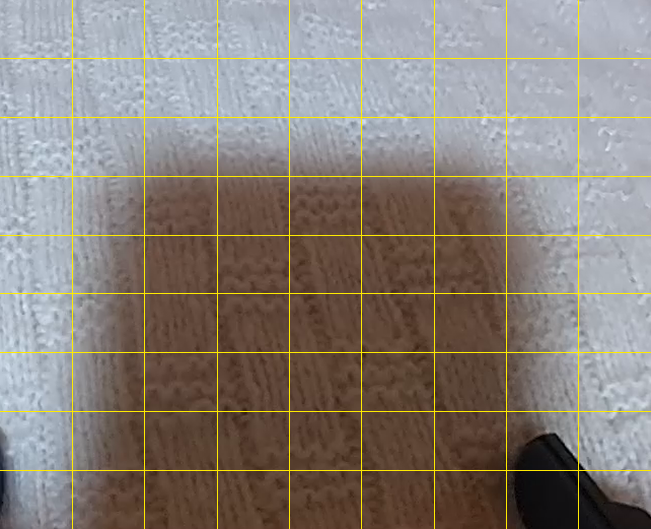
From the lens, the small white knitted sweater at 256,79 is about 14.8 cm away.
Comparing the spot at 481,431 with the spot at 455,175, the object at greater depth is the spot at 455,175.
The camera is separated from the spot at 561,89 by 16.5 cm.
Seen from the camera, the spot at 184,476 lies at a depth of 9.7 cm.
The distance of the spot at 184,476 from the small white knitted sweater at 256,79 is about 9.5 cm.
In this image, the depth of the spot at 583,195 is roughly 14.2 cm.
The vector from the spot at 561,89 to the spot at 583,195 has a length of 4.0 cm.
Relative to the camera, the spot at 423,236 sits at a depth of 12.9 cm.
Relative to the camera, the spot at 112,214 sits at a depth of 12.0 cm.
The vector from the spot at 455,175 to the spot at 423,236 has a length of 2.0 cm.
